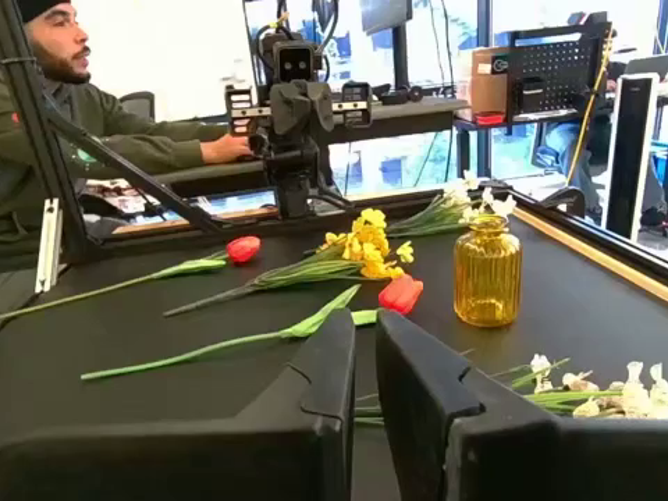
What's the distance between the gripper's fingertips and the yellow vase at (487, 245) (centimeters)? Digits only. 32.4
Robot self-check: advance 20 cm in gripper direction; still short of the stem at (237, 341)? yes
Give me the side offset to the stem at (237, 341), measured from the fingertips. Measure in centimeters. 10.3 left
